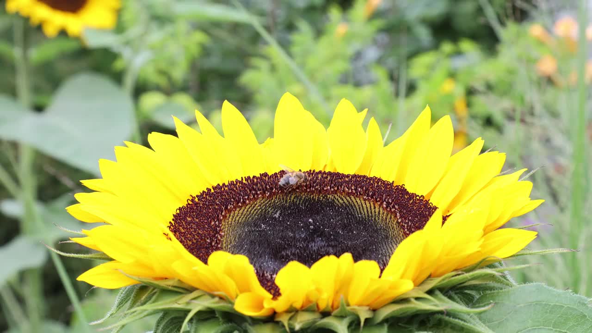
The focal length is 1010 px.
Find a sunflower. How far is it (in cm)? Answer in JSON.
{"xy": [301, 210], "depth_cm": 48.5}
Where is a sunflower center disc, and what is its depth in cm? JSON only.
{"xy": [301, 221], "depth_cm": 47.4}
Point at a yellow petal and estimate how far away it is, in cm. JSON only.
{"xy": [430, 158], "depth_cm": 46.9}
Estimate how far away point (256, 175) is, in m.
0.501
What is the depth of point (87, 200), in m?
0.437
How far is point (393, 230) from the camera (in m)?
0.468
